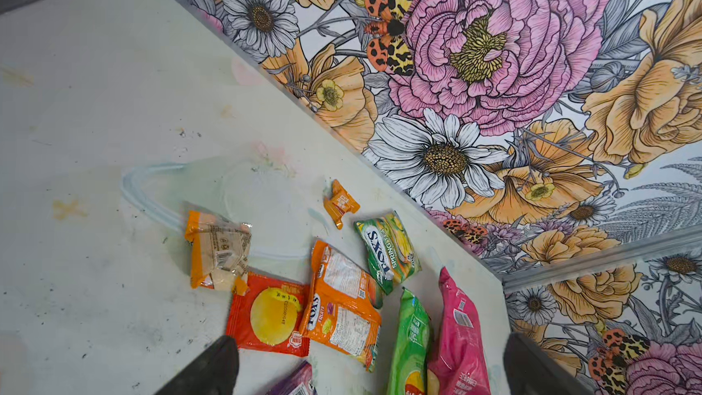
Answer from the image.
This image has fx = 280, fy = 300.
With y measured downward from the top of the image, whose center has the lower y number, the green chips packet at (393, 260) or the large pink packet at (458, 385)?
The green chips packet
If I crop a thin strip at a time from the left side, which of the small orange packet at (341, 324) or the large pink packet at (458, 385) stays in the picture longer?
The large pink packet
Is it untrue that the large pink packet at (458, 385) is not left of the small orange packet at (341, 324)?
No
